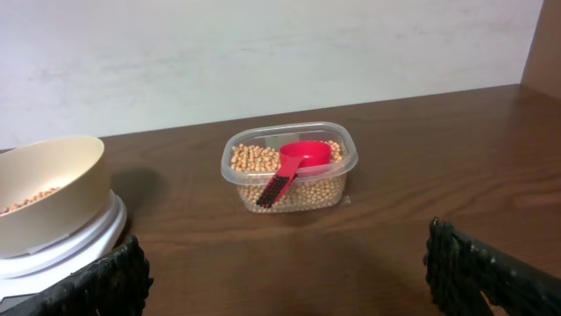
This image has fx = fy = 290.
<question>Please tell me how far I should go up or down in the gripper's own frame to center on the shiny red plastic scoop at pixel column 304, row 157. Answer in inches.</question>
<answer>down: 2.8 inches</answer>
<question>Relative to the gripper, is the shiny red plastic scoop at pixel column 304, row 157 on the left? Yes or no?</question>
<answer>no</answer>
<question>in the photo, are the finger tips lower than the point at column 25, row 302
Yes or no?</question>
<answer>no</answer>
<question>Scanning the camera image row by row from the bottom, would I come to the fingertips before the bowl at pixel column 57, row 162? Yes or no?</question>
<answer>yes</answer>
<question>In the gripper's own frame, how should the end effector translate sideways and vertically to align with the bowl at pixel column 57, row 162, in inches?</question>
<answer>left: 11.7 inches; down: 3.6 inches</answer>
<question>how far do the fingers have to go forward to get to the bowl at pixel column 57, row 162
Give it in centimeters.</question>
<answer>about 26.5 centimeters</answer>
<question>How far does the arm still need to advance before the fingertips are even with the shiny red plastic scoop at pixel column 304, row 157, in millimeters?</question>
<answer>about 239 millimeters</answer>
